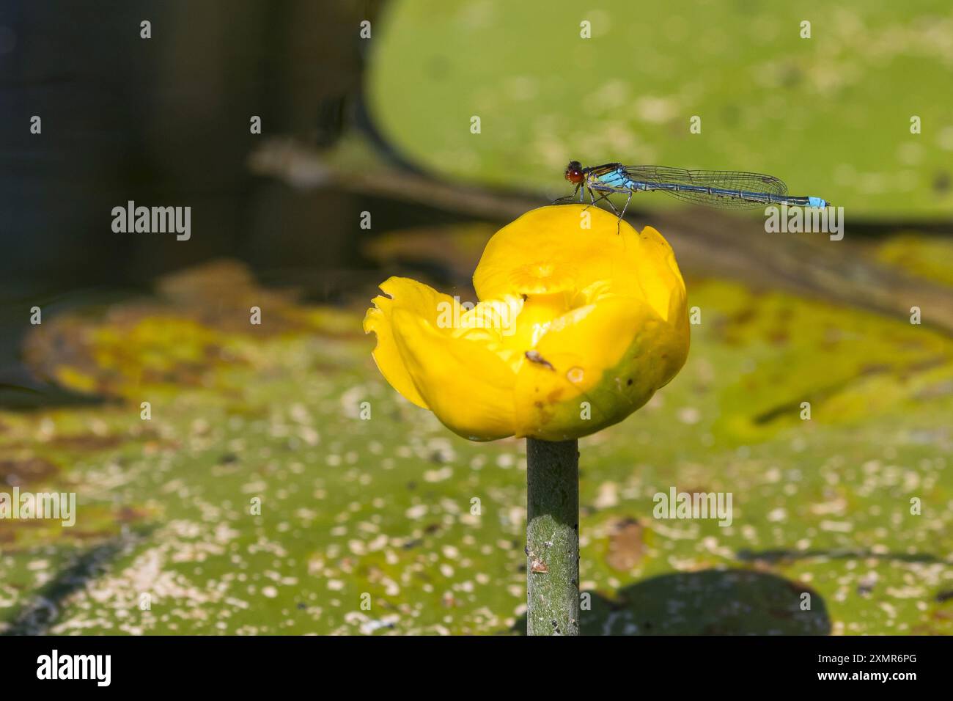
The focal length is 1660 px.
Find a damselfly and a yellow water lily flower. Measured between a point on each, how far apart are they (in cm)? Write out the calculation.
Damselfly: pixel (682, 187), depth ≈ 23.8 cm
Yellow water lily flower: pixel (542, 331), depth ≈ 19.5 cm
Gap in the image plane ≈ 3.0 cm
Depth gap = 23.8 - 19.5 = 4.3 cm
Distance = √(gap in the image plane² + depth gap²) = √(3.0² + 4.3²) = 5.2 cm
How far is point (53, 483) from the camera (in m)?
0.287
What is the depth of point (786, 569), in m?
0.258
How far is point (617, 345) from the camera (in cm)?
18.8
